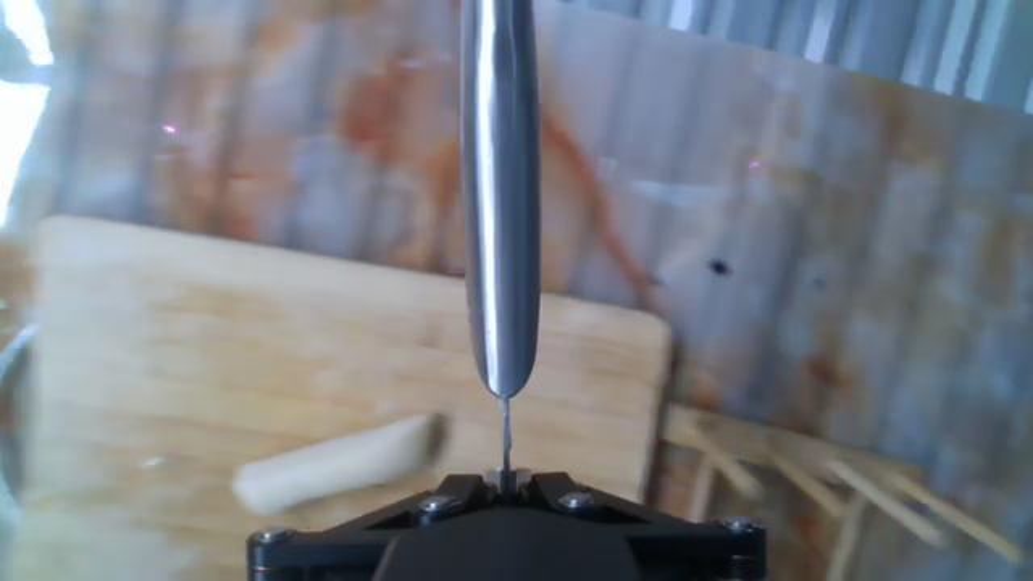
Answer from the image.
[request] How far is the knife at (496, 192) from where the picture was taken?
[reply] ~14.8 cm
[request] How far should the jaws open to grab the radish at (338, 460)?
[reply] ~2.8 cm
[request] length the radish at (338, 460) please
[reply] ~11.4 cm
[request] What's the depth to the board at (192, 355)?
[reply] ~38.8 cm
